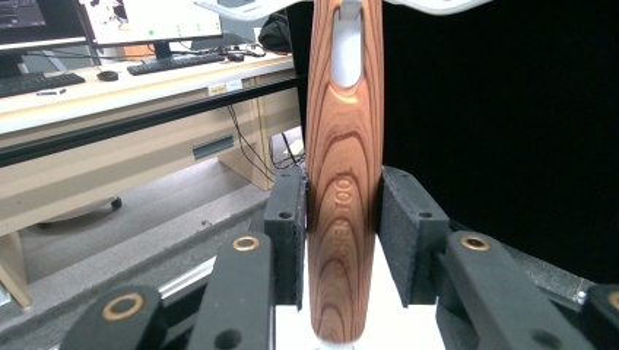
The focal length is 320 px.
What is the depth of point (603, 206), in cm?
66.8
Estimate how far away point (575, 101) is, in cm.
63.8
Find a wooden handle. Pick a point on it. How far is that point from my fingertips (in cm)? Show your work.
Where the fingertips would meet: at (336, 196), depth: about 11.4 cm
Wooden handle: at (345, 108), depth: about 9.3 cm
Forward = object depth - fingertip depth = 9.3 - 11.4 = -2.1 cm
Right of the fingertips: about 0.1 cm
Down from the fingertips: about -2.7 cm
Distance = sqrt(forward^2 + right^2 + down^2) = sqrt((-2.1)^2 + 0.1^2 + (-2.7)^2) = 3.4 cm
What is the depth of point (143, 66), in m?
1.44
